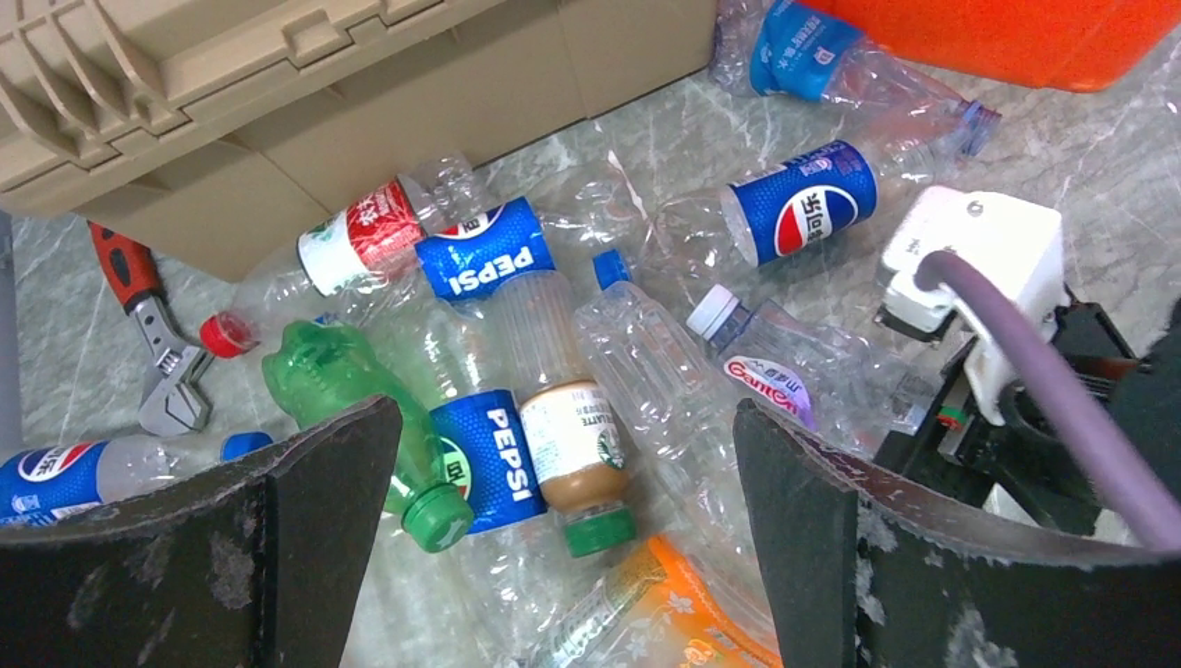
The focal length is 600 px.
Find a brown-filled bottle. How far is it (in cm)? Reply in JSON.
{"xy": [578, 466], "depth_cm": 33.2}
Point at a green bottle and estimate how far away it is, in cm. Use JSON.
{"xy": [348, 383], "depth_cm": 32.8}
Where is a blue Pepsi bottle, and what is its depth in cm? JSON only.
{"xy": [488, 466], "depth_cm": 33.5}
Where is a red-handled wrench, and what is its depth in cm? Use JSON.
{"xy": [146, 327], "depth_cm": 45.8}
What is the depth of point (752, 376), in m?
0.361
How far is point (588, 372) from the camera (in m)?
0.351
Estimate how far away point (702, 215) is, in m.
0.358
